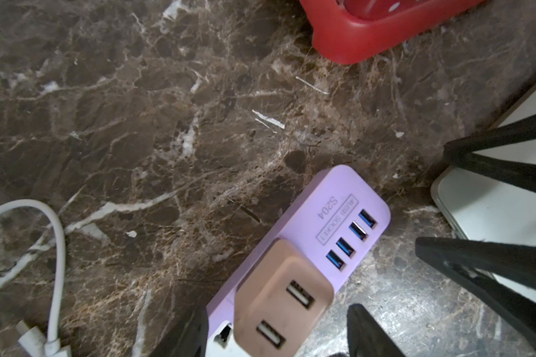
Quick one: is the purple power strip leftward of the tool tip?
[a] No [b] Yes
[a]
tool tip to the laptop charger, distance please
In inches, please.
0.3in
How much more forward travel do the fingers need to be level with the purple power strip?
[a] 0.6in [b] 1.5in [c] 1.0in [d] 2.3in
[d]
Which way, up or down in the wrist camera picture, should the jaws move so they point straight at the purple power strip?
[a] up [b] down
[a]
